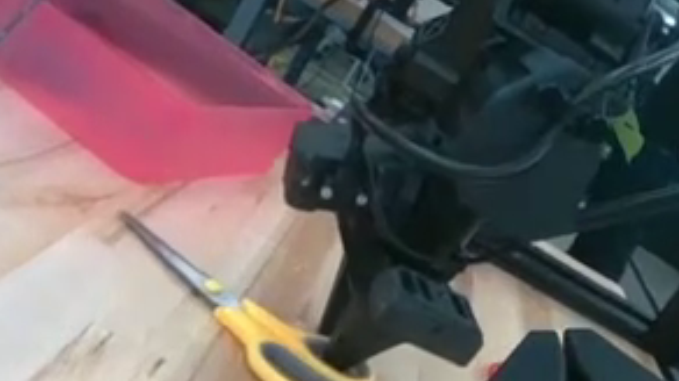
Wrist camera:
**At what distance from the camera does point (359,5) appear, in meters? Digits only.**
1.932

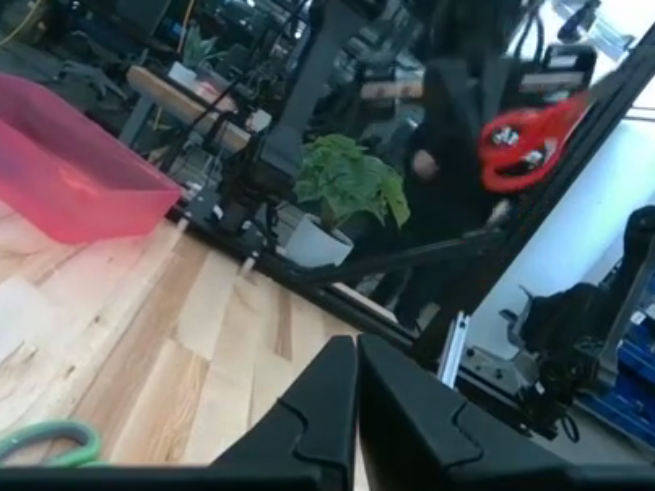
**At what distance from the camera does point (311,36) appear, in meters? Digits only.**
0.701

